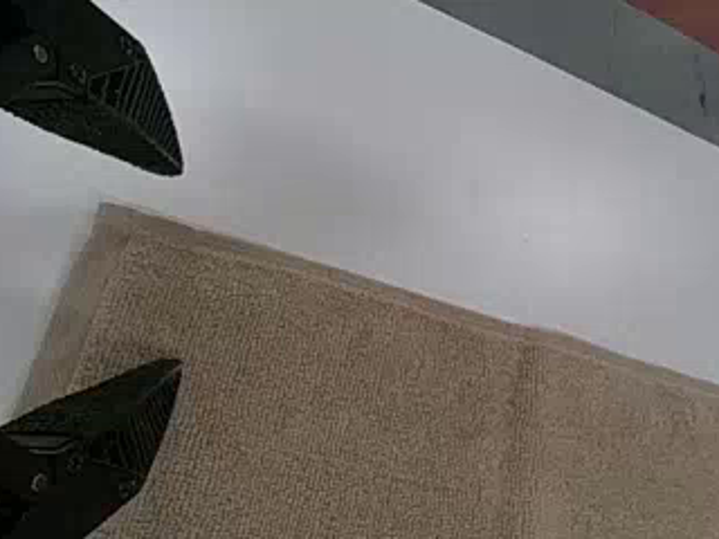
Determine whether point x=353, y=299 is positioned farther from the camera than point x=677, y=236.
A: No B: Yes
A
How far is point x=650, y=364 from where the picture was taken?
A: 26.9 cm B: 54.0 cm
A
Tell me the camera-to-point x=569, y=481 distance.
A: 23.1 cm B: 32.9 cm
A
